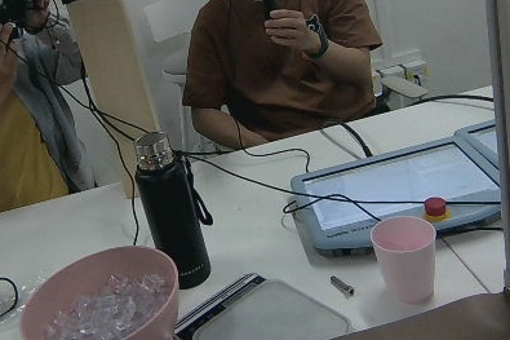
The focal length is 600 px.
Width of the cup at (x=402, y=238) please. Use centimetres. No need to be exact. Approx. 6 cm.
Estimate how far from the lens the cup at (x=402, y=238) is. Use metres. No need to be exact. Approx. 0.76 m.
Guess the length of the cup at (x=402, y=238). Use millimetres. Approx. 103 mm.
